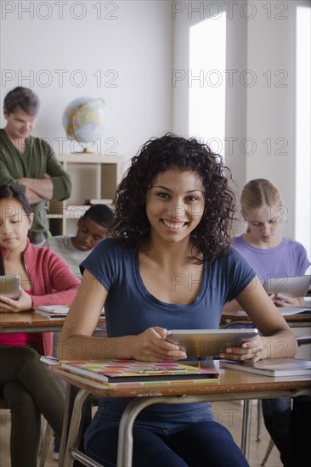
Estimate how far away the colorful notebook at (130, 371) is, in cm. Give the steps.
Opposite edges: (64, 370), (218, 371)
Actual size ~ 31.1 cm
Apparent size = sqrt((218 - 64)**2 + (371 - 370)**2) = 154 px
Focal length ~ 1200 px
Depth = focal length * actual size / apparent size = 1200 * 31.1 / 154 = 242.3 cm
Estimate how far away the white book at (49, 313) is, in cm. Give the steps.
Opposite edges: (34, 311), (67, 311)
Actual size ~ 12.5 cm
Apparent size = 67 - 34 = 33 px
Depth = focal length * actual size / apparent size = 1200 * 12.5 / 33 = 454.5 cm
